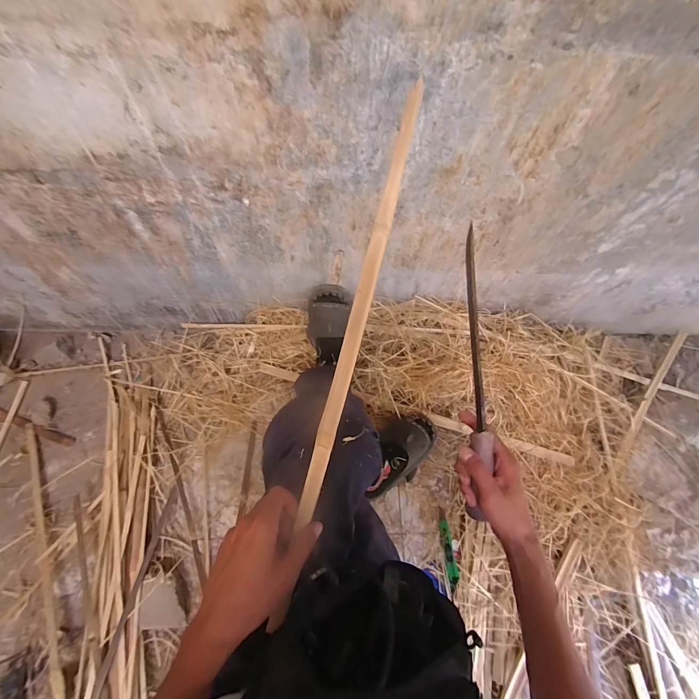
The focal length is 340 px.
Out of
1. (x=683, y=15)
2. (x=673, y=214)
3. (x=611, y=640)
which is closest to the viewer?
(x=683, y=15)

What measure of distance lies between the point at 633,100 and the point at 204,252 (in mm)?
820

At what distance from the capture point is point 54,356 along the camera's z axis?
1.017m

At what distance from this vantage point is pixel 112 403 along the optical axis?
38.45 inches

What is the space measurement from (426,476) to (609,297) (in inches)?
28.78

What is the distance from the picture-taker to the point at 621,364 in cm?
106.1

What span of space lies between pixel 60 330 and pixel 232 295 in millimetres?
613

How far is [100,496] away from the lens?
864mm

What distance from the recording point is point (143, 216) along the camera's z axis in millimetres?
687

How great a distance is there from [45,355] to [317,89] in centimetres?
108.5

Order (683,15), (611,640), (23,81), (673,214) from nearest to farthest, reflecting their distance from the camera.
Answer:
(683,15)
(23,81)
(673,214)
(611,640)

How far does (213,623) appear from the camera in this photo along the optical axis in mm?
311

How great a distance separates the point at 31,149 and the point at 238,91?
370mm

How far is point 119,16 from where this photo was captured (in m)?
0.415

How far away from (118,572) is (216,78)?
3.308 feet

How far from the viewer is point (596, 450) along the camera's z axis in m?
0.896

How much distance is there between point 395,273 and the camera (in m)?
0.864

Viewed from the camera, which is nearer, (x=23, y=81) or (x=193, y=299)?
(x=23, y=81)

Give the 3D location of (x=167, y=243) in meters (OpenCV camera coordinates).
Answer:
(-0.408, -0.237, 0.759)

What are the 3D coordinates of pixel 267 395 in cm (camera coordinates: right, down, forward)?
(-24.8, 13.7, 102.2)

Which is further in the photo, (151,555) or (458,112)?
(151,555)

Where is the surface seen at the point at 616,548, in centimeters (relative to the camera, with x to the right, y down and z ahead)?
(65.6, 48.8, 83.2)

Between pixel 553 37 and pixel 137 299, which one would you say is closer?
pixel 553 37
